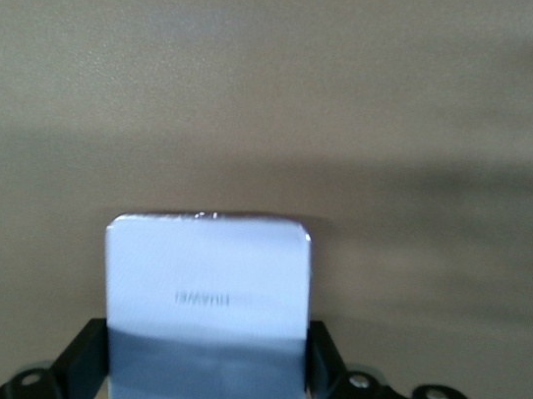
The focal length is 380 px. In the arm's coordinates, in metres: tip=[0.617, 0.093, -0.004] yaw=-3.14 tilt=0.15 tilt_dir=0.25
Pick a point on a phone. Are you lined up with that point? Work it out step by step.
Phone: pixel (207, 290)
Spot straight below the gripper: (210, 334)
Offset right in the image ≈ 0.005 m
Offset up in the image ≈ 0.032 m
Image right, in the arm's axes = (cos(yaw), sin(yaw)) = (cos(-3.14), sin(-3.14)) = (-1.000, -0.002)
Image up, in the arm's axes = (-sin(yaw), cos(yaw)) = (0.002, -1.000)
Move = offset right × image right + offset up × image up = 0.005 × (-1.000, -0.002) + 0.032 × (0.002, -1.000) = (-0.005, -0.032) m
Target = tip + move = (0.617, 0.093) + (-0.005, -0.032) = (0.612, 0.061) m
Distance to move = √((-0.005)² + (-0.032)²) = 0.032 m
Lined up (within 0.02 m)? 0.032 ≥ 0.02, so no
